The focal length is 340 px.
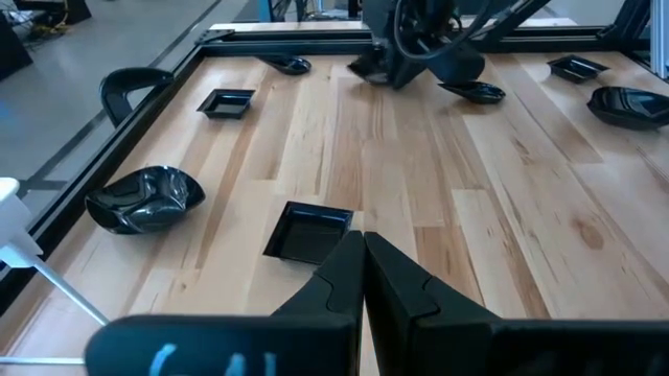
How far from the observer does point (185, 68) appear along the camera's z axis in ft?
1.829

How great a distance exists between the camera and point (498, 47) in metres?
0.592

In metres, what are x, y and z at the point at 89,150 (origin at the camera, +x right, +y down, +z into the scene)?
(-1.512, -0.246, 2.050)

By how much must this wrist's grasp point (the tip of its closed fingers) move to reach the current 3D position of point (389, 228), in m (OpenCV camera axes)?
(0.038, 0.015, 0.200)

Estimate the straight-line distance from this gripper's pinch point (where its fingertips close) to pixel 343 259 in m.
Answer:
0.029

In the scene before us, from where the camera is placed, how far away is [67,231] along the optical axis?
316mm

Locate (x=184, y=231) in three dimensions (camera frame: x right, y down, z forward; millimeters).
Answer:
(-142, 37, 314)

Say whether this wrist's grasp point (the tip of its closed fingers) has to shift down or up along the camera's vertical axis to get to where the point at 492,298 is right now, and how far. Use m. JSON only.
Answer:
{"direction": "down", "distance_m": 0.062}

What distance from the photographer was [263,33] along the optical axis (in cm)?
65.8

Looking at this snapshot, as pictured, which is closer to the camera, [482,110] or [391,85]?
[482,110]

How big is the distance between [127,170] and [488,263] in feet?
1.270

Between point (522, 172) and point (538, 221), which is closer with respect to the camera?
point (538, 221)

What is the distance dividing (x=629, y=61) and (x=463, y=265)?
1.805 feet

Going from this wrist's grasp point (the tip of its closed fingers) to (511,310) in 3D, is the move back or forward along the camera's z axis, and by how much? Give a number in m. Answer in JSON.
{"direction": "forward", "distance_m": 0.137}

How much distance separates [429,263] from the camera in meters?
0.280

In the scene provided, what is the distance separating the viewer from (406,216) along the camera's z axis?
1.046 feet

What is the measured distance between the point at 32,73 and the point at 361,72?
12.114ft

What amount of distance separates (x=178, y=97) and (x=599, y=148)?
0.567 m

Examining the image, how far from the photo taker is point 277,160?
391 millimetres

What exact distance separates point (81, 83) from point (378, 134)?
330.4 centimetres

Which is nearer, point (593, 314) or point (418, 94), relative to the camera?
point (593, 314)

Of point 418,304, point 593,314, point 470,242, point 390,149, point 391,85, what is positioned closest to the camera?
point 418,304

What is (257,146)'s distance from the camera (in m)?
0.412

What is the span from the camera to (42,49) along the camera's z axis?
10.938 ft

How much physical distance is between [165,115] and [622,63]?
0.723 m

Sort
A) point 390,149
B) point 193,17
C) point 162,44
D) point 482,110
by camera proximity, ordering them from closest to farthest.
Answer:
1. point 390,149
2. point 482,110
3. point 162,44
4. point 193,17

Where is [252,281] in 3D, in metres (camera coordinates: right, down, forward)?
(-0.068, 0.073, 0.273)
